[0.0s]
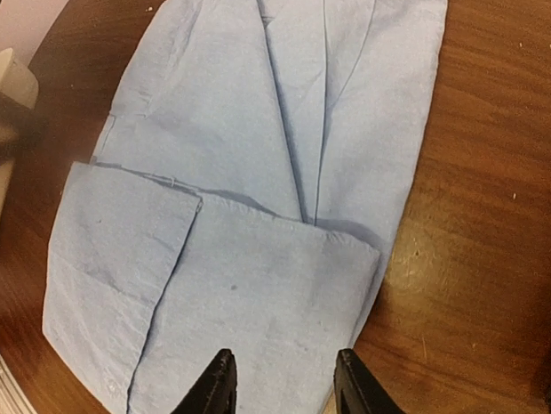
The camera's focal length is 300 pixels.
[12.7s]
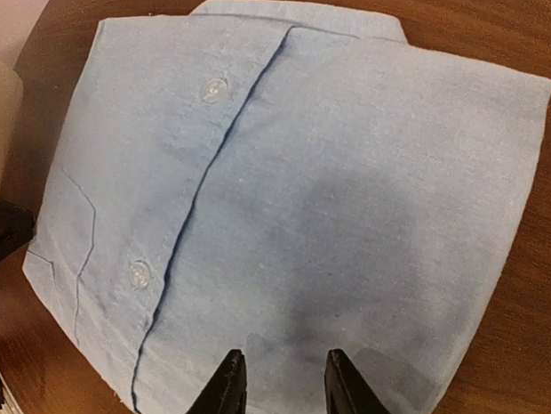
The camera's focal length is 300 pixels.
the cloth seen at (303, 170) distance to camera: 11.2 cm
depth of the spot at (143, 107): 14.2 cm
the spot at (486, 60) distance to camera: 10.7 cm
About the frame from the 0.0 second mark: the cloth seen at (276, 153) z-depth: 17.4 cm
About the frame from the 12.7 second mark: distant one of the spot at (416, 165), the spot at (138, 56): The spot at (138, 56)
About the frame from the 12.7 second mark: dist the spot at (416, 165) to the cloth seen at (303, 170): 4.2 cm
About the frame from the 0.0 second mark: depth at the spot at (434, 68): 16.1 cm
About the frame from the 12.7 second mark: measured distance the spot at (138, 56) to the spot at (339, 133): 12.9 cm
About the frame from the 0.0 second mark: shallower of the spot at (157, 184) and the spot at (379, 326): The spot at (379, 326)
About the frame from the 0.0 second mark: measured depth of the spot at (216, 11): 21.7 cm
